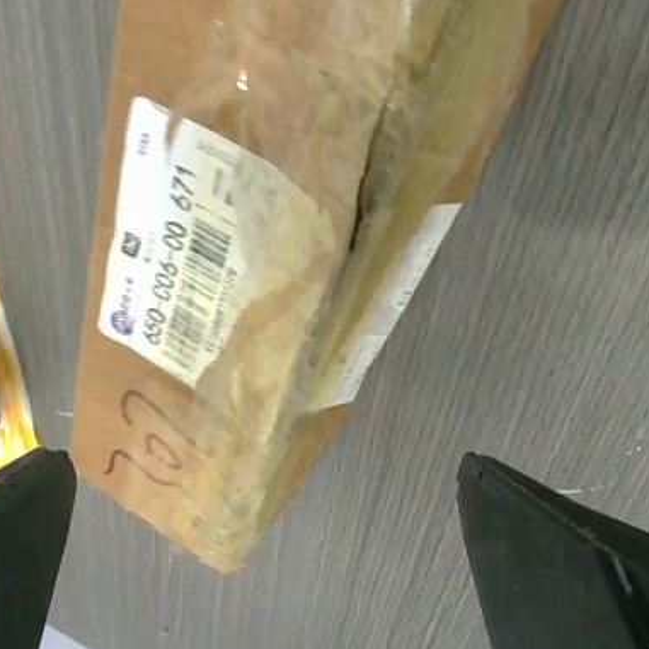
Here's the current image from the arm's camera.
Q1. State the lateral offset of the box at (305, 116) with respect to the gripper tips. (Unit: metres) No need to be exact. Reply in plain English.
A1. Looks like 0.01 m right.

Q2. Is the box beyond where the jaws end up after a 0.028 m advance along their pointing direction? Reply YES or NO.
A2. YES

